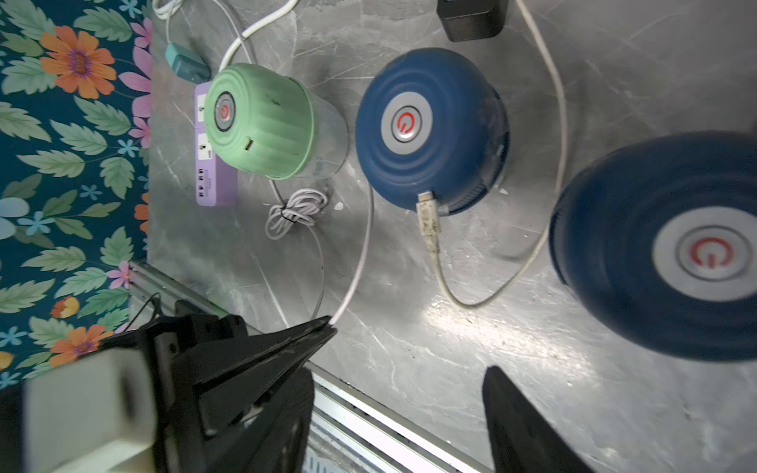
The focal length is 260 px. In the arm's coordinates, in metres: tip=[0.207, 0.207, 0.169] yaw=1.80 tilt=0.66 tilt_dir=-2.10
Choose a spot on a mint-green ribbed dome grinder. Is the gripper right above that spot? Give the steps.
Mint-green ribbed dome grinder: at (261, 120)
Going straight down, the gripper lands at: (482, 287)
Offset right in the picture ≈ -0.145 m
Offset up in the picture ≈ 0.126 m
Picture right, in the arm's axes = (cos(yaw), sin(yaw)) = (cos(1.80), sin(1.80)) = (-0.227, 0.974)
Picture up, in the arm's axes = (-sin(yaw), cos(yaw)) = (-0.974, -0.227)
Move = offset right × picture right + offset up × picture up = -0.145 × (-0.227, 0.974) + 0.126 × (-0.974, -0.227) = (-0.090, -0.170) m
New position = tip + move = (0.207, 0.207) + (-0.090, -0.170) = (0.117, 0.037) m
Distance to move = √((-0.090)² + (-0.170)²) = 0.192 m
Lined up (within 0.02 m)? 0.192 ≥ 0.02, so no
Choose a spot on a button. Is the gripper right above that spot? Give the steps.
Button: at (406, 122)
Going straight down, the gripper lands at: (482, 287)
Offset right in the picture ≈ -0.016 m
Offset up in the picture ≈ 0.101 m
Picture right, in the arm's axes = (cos(yaw), sin(yaw)) = (cos(1.80), sin(1.80)) = (-0.227, 0.974)
Picture up, in the arm's axes = (-sin(yaw), cos(yaw)) = (-0.974, -0.227)
Move = offset right × picture right + offset up × picture up = -0.016 × (-0.227, 0.974) + 0.101 × (-0.974, -0.227) = (-0.095, -0.039) m
New position = tip + move = (0.207, 0.207) + (-0.095, -0.039) = (0.112, 0.168) m
Distance to move = √((-0.095)² + (-0.039)²) = 0.103 m
Lined up (within 0.02 m)? 0.103 ≥ 0.02, so no
